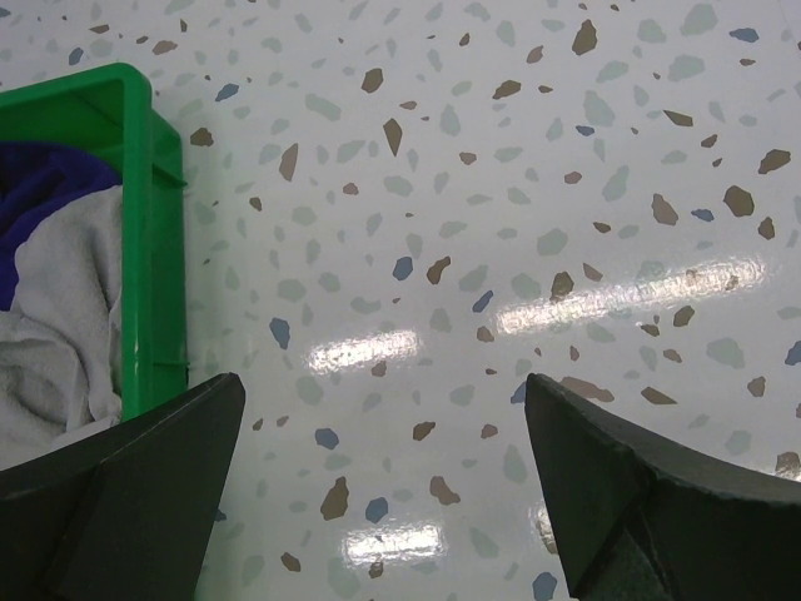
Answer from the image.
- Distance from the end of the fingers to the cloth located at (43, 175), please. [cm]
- 35.3 cm.
